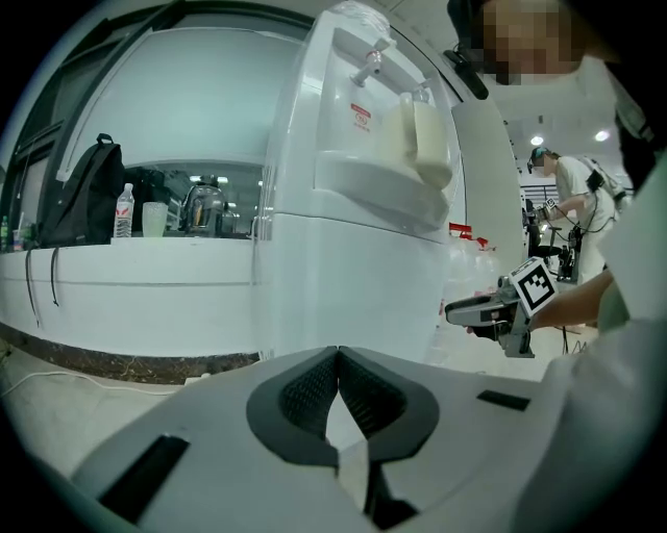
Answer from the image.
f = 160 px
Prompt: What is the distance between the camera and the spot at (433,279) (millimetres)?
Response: 224 mm or so.

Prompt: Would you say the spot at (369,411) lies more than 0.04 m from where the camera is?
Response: yes

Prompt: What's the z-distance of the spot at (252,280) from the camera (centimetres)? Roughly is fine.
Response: Around 35 cm.

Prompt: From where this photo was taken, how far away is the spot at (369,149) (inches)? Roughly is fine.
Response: Approximately 7 in.

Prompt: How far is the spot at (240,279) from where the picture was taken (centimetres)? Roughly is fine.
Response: That's 34 cm.

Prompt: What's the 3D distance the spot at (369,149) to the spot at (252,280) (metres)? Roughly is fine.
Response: Close to 0.35 m.

